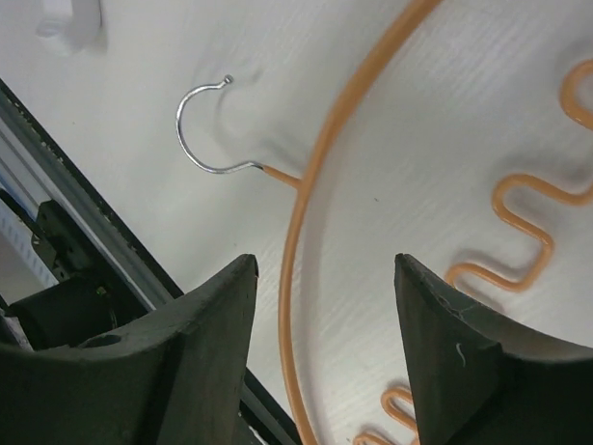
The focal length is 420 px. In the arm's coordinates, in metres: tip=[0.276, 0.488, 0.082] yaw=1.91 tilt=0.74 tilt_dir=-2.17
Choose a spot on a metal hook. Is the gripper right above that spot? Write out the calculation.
Metal hook: pixel (199, 90)
Going straight down, the gripper lands at: (393, 210)
Gap right in the picture ≈ -0.101 m
Gap up in the picture ≈ 0.058 m
Picture right, in the arm's axes = (cos(yaw), sin(yaw)) = (cos(1.91), sin(1.91)) = (-0.333, 0.943)
Picture up, in the arm's axes = (-sin(yaw), cos(yaw)) = (-0.943, -0.333)
Move = gap right × picture right + gap up × picture up = -0.101 × (-0.333, 0.943) + 0.058 × (-0.943, -0.333) = (-0.021, -0.115) m
New position = tip + move = (0.276, 0.488) + (-0.021, -0.115) = (0.255, 0.373) m
Length of the move = √((-0.021)² + (-0.115)²) = 0.117 m
Lined up (within 0.02 m)? 0.117 ≥ 0.02, so no
